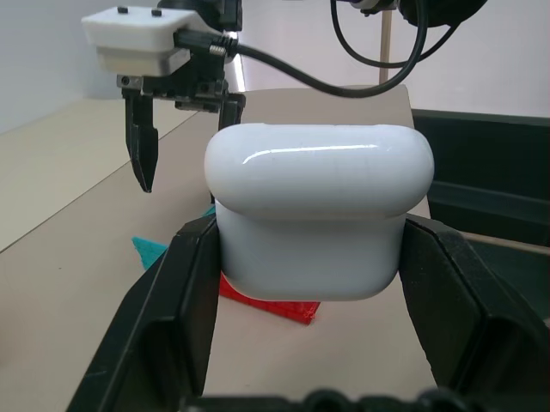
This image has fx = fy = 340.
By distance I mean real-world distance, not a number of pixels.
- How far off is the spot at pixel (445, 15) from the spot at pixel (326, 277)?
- Approximately 24.5 cm
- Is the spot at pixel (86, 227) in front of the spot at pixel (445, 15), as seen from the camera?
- Nope
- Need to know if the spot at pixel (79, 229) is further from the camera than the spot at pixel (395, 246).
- Yep
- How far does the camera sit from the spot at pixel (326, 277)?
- Approximately 8.9 cm
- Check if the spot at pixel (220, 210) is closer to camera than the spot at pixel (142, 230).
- Yep
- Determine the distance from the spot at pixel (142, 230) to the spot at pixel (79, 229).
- Approximately 7.1 cm
